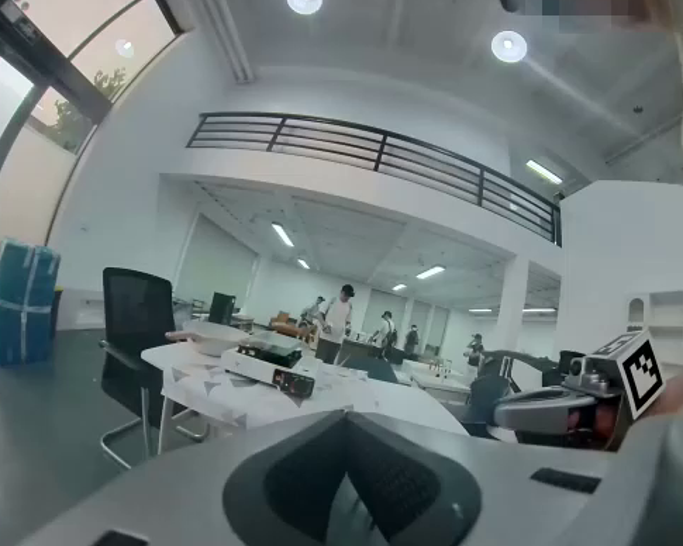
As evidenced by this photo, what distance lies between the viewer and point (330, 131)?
9.589 feet

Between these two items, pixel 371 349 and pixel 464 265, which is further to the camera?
pixel 371 349

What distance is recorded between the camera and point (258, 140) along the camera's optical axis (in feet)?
9.589

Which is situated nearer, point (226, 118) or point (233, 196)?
point (226, 118)

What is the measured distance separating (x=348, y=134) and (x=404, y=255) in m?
2.554

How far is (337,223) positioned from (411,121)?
2122 millimetres

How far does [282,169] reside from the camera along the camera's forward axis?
2.636 m

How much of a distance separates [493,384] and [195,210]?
5.428 m

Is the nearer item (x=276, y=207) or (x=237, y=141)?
(x=237, y=141)

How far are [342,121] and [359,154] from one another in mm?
650

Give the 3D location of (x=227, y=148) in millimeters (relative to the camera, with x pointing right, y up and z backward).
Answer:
(-1682, 1887, -2794)

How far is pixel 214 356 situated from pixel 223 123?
155.23 inches

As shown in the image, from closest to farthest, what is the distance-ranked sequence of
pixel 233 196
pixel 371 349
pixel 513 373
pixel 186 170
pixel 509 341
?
pixel 513 373, pixel 509 341, pixel 186 170, pixel 233 196, pixel 371 349

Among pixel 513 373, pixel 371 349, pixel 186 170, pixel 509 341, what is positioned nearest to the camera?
pixel 513 373

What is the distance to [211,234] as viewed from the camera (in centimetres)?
448.3

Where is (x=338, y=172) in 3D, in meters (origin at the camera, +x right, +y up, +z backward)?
(-0.041, 1.272, -2.593)

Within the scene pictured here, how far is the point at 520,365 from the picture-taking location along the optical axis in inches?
58.95

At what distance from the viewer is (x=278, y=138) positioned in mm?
2938

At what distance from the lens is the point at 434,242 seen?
3.426 metres

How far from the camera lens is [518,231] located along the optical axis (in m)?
2.423

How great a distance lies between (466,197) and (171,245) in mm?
4944

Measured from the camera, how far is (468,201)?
104.87 inches

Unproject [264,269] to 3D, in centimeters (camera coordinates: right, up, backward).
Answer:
(-245.3, 14.3, -657.3)
